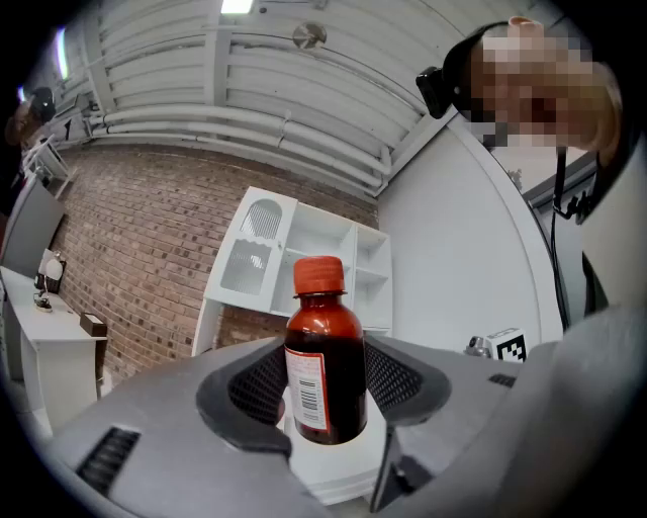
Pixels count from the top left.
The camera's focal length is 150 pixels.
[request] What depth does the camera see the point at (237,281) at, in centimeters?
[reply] 62.6
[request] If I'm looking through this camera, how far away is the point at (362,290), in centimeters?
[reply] 110.7
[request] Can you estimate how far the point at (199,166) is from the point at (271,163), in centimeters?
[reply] 67.9
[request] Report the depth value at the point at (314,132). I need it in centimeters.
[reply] 97.8
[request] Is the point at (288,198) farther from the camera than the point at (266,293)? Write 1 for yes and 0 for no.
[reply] 1
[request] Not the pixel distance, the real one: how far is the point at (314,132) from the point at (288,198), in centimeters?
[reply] 65.4
